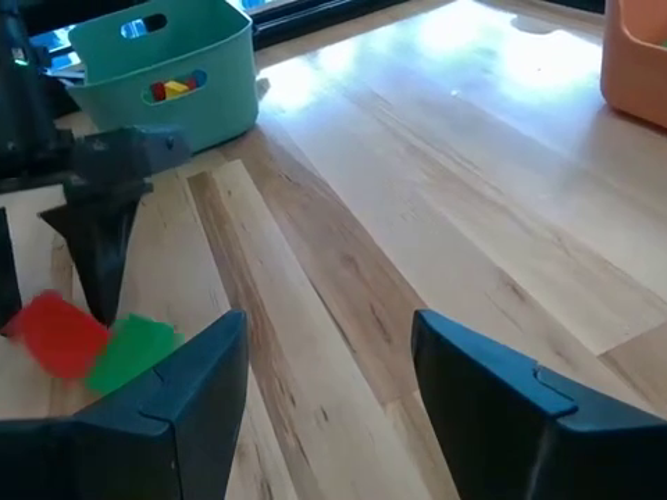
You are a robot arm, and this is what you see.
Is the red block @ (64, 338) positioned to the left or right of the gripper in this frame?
Left, as far as I can tell.
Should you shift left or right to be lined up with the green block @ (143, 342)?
Pretty sure it's left.
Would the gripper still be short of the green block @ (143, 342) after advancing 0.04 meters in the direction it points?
Yes.
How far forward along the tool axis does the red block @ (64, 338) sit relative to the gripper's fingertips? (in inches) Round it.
4 inches forward.
